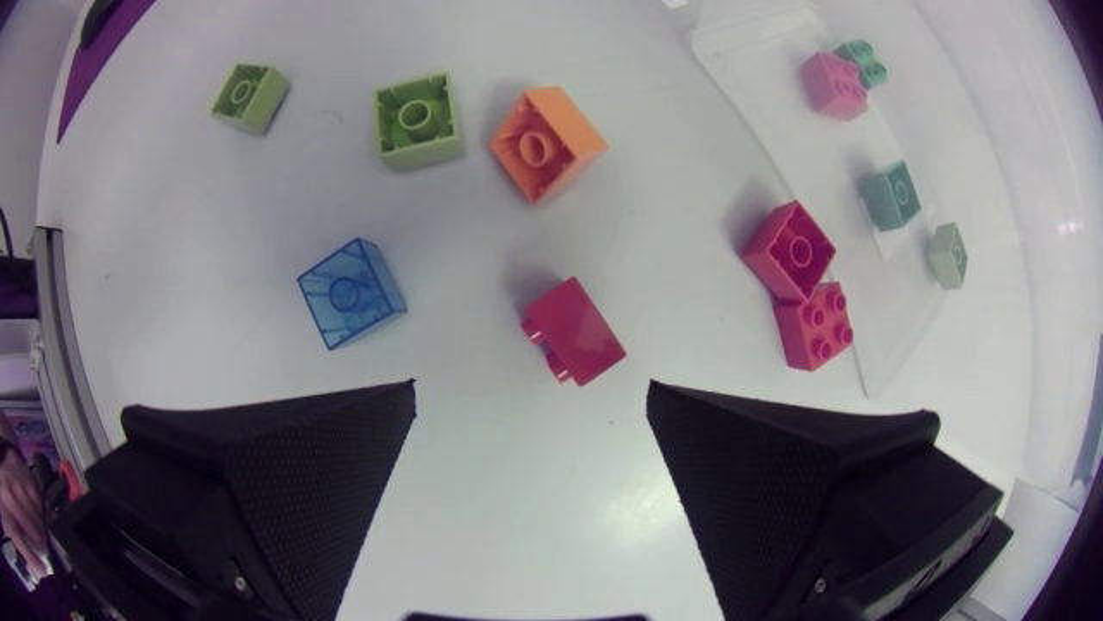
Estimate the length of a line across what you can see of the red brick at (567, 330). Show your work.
Actual span ≈ 3.2 cm
Endpoints: (543, 293), (597, 375)
Span in the image = √((597 - 543)² + (375 - 293)²) = 98 px
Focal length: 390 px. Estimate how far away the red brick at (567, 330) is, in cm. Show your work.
Depth = focal length · actual span / span in the image = 390 · 3.2 / 98 = 12.7 cm
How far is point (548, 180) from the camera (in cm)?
14.0
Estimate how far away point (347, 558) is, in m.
0.063
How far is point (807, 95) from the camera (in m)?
0.164
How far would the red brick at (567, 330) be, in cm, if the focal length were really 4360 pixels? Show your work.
Depth = focal length · actual span / span in the image = 4360 · 3.2 / 98 = 142.4 cm
